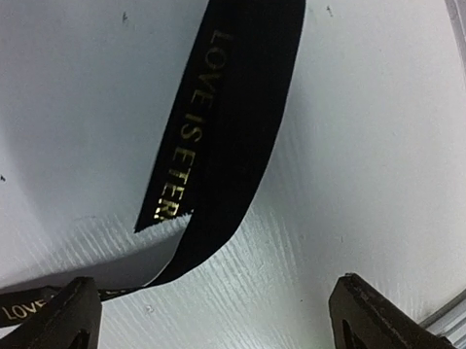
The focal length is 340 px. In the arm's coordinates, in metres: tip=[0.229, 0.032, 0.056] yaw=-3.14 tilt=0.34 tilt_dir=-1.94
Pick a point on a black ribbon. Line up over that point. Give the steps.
Black ribbon: at (232, 80)
Going straight down, the gripper lands at: (203, 217)
Gap right in the image ≈ 0.013 m
Gap up in the image ≈ 0.063 m
Image right, in the arm's axes = (cos(yaw), sin(yaw)) = (cos(-3.14), sin(-3.14)) = (-1.000, -0.002)
Image up, in the arm's axes = (-sin(yaw), cos(yaw)) = (0.002, -1.000)
Move = gap right * image right + gap up * image up = 0.013 * (-1.000, -0.002) + 0.063 * (0.002, -1.000) = (-0.013, -0.063) m
Goal = tip + move = (0.229, 0.032) + (-0.013, -0.063) = (0.216, -0.031) m
Length of the move = sqrt((-0.013)^2 + (-0.063)^2) = 0.064 m
Already lined up (within 0.02 m)? 0.064 >= 0.02, so no
